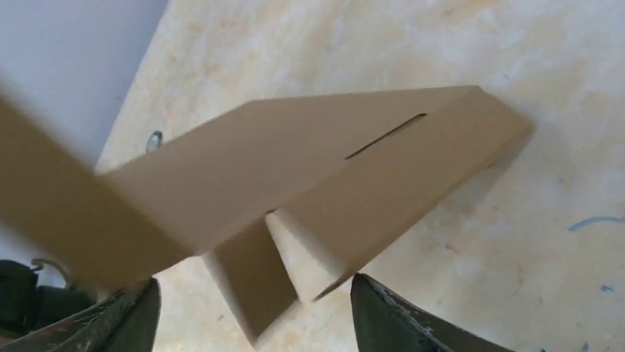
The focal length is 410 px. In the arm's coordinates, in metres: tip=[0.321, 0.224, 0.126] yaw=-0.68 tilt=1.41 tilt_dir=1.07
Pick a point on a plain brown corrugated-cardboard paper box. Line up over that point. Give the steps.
Plain brown corrugated-cardboard paper box: at (348, 161)
Spot straight below the gripper: (254, 283)
Gap right in the image ≈ 0.036 m
Gap up in the image ≈ 0.043 m
Image right, in the arm's axes = (cos(yaw), sin(yaw)) = (cos(-0.68), sin(-0.68)) = (0.778, -0.629)
Image up, in the arm's axes = (-sin(yaw), cos(yaw)) = (0.629, 0.778)
Move = gap right × image right + gap up × image up = 0.036 × (0.778, -0.629) + 0.043 × (0.629, 0.778) = (0.055, 0.011) m
New position = tip + move = (0.321, 0.224) + (0.055, 0.011) = (0.376, 0.235) m
Length of the move = √(0.055² + 0.011²) = 0.056 m
Already lined up (within 0.02 m)? 0.056 ≥ 0.02, so no
